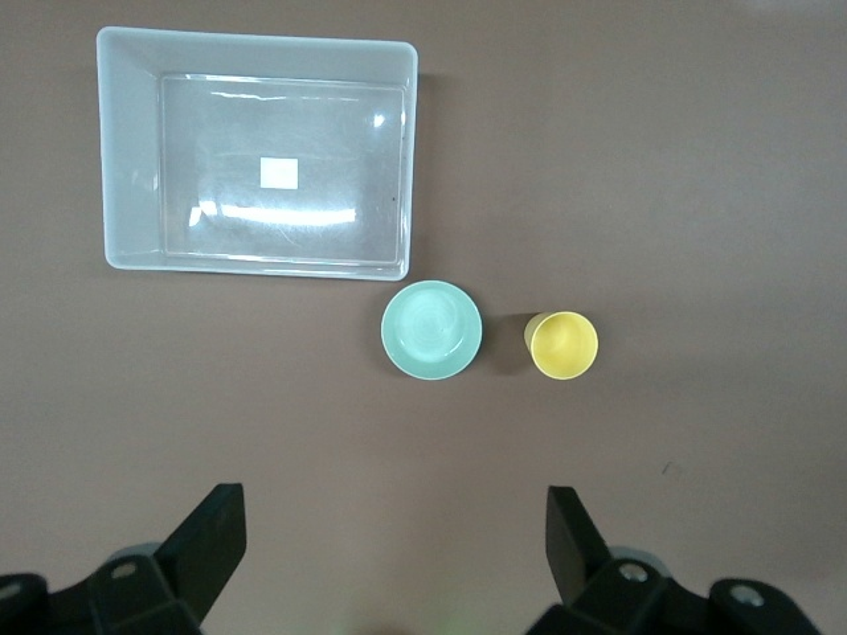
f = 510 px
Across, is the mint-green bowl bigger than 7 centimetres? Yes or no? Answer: Yes
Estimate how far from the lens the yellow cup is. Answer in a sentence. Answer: I'd estimate 62.4 centimetres.
